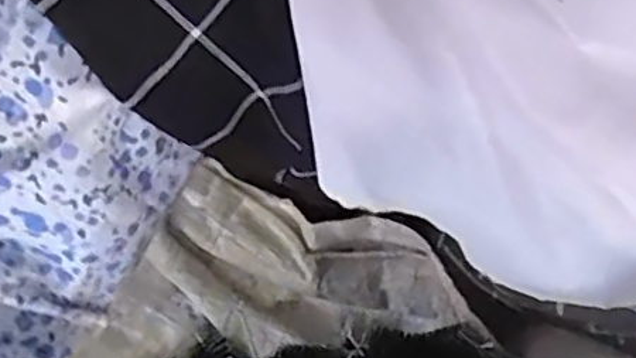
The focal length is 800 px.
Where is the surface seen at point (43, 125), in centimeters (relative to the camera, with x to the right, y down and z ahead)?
(-8.5, -1.6, 25.5)

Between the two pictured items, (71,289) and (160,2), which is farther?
(71,289)

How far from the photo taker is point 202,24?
25.2cm

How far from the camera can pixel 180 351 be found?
496 mm

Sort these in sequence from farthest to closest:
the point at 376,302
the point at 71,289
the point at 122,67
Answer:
the point at 376,302 > the point at 71,289 > the point at 122,67

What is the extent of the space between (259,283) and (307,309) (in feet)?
0.12

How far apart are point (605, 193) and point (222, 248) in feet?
1.12

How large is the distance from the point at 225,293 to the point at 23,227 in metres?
0.24

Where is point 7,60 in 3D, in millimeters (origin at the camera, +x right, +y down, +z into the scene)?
(-92, -35, 248)

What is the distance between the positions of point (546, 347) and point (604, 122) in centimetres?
21.6

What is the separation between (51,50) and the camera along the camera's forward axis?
24.7 cm

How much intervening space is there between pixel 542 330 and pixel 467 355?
55 millimetres

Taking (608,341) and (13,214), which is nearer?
(13,214)

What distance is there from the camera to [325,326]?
500 millimetres

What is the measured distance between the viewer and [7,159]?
255mm

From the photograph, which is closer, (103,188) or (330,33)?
(330,33)

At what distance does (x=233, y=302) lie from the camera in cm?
49.5

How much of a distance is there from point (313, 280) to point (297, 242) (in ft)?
0.08

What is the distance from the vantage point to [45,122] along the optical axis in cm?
25.4

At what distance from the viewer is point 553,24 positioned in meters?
0.17

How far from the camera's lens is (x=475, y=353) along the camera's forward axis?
13.38 inches

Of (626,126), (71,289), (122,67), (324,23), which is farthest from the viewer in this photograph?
(71,289)

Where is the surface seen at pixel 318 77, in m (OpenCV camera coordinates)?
(0.000, -0.030, 0.244)
